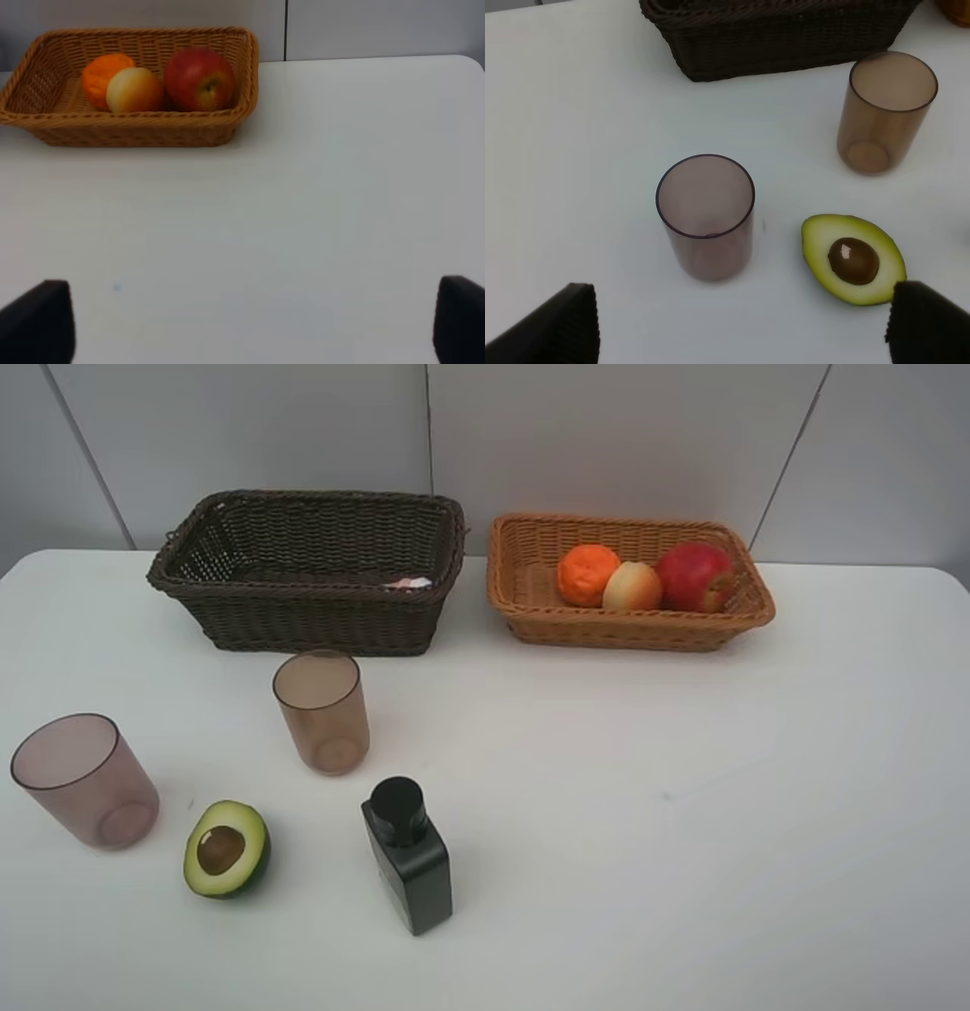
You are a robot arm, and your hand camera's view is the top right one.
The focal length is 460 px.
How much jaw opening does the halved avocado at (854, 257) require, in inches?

Something like 2.9 inches.

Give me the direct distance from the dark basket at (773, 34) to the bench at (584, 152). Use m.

It's about 0.231 meters.

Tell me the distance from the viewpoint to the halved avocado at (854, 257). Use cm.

The camera is 35.6 centimeters from the halved avocado at (854, 257).

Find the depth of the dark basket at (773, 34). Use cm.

Approximately 47.9 centimeters.

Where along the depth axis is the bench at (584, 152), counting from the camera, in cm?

Around 48.1 centimeters.

